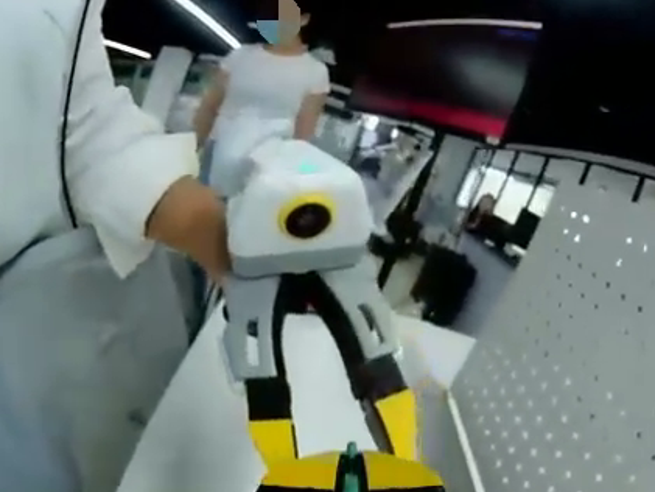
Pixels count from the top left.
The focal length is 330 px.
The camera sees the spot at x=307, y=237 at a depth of 16.4 cm.
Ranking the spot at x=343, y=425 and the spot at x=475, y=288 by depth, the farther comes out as the spot at x=475, y=288.
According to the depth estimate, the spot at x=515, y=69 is 57.0 cm from the camera.
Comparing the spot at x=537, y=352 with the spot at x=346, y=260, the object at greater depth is the spot at x=537, y=352.
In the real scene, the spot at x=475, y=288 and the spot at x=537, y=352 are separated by 231.8 cm, point to point.
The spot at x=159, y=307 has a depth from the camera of 34.8 cm.
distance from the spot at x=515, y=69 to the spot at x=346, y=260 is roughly 69.0 cm
